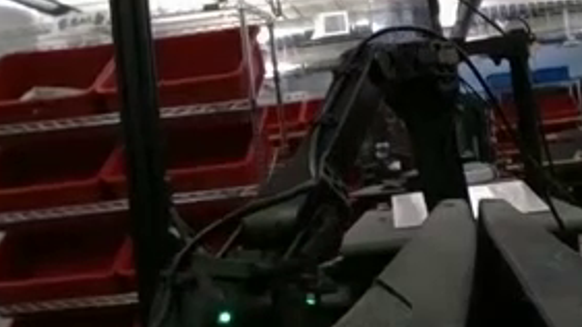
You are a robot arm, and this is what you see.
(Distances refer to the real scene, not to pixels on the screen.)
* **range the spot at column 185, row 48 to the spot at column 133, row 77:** 2.2 m
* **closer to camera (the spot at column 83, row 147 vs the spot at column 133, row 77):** the spot at column 133, row 77
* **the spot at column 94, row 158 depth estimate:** 3.1 m
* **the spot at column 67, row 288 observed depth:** 3.0 m
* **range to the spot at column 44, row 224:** 3.1 m
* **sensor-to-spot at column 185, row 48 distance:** 3.0 m
